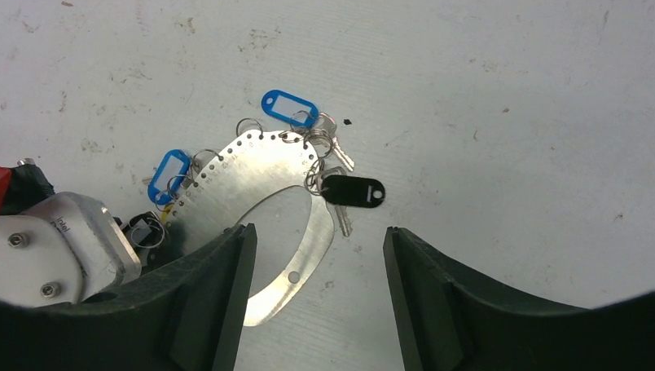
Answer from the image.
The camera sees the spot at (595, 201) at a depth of 0.248 m.
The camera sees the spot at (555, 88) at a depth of 0.261 m.
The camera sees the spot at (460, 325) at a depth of 0.069 m.
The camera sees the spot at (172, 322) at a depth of 0.070 m.
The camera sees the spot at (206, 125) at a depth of 0.292 m.
